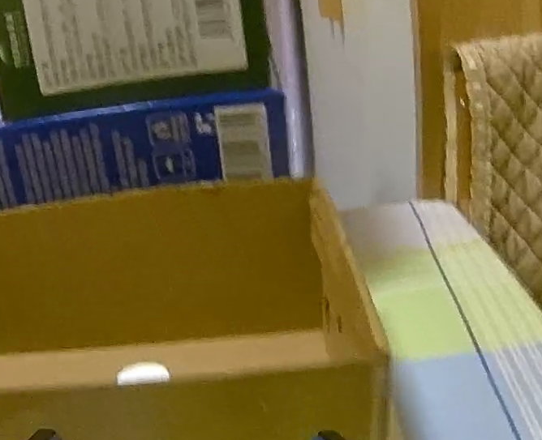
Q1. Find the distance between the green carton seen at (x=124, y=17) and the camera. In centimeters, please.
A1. 40.3 cm or so.

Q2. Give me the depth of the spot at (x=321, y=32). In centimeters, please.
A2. It's 113.4 cm away.

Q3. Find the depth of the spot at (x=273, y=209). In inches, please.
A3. It's roughly 17.0 in from the lens.

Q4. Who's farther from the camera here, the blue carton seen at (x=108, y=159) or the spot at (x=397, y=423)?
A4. The blue carton seen at (x=108, y=159) is further.

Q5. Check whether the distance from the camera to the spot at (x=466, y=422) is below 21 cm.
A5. no

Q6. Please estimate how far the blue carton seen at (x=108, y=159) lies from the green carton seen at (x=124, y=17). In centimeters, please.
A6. Straight line: 10.7 cm.

